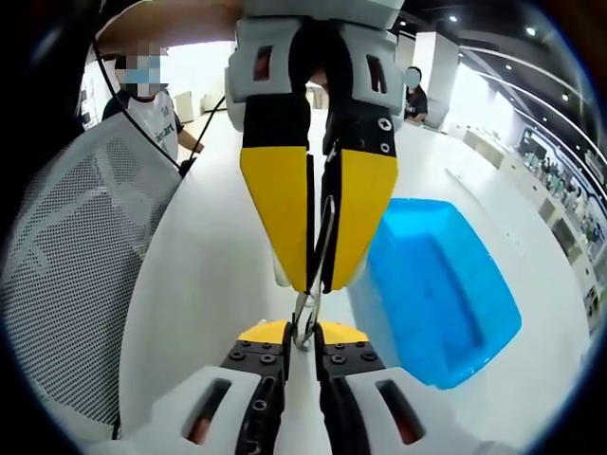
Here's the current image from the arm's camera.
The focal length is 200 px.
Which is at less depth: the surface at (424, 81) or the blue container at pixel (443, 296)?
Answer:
the blue container at pixel (443, 296)
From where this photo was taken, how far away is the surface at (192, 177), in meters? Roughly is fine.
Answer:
0.28 meters
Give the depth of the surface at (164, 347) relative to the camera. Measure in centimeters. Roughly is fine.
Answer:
11 centimeters
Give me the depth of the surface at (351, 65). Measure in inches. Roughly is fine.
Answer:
2 inches
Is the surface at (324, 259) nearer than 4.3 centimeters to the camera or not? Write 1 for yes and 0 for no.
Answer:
0
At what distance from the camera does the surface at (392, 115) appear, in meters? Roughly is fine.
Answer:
0.06 meters
